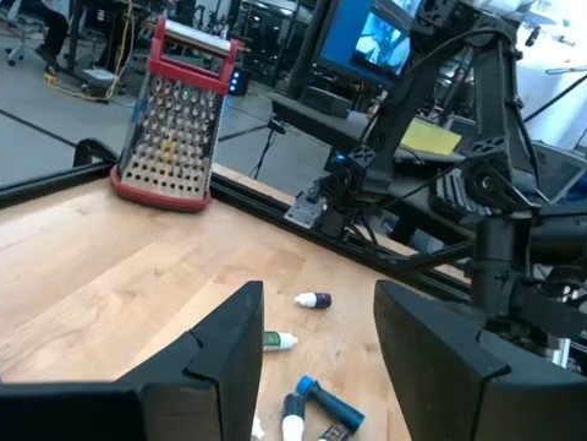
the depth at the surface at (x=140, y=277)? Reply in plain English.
Seen from the camera, the surface at (x=140, y=277) lies at a depth of 43.7 cm.
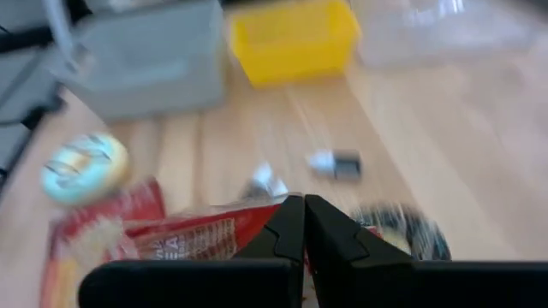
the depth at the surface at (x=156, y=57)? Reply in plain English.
Seen from the camera, the surface at (x=156, y=57) lies at a depth of 42.8 cm.
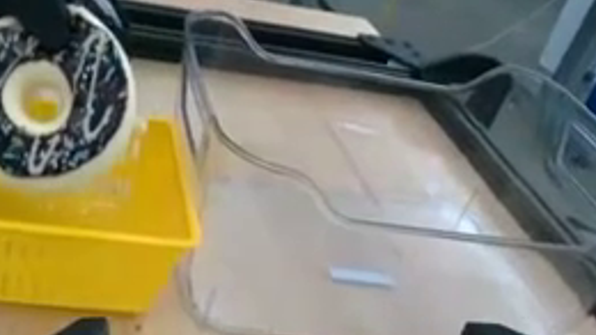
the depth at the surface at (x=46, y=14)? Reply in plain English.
Seen from the camera, the surface at (x=46, y=14) lies at a depth of 30.8 cm.
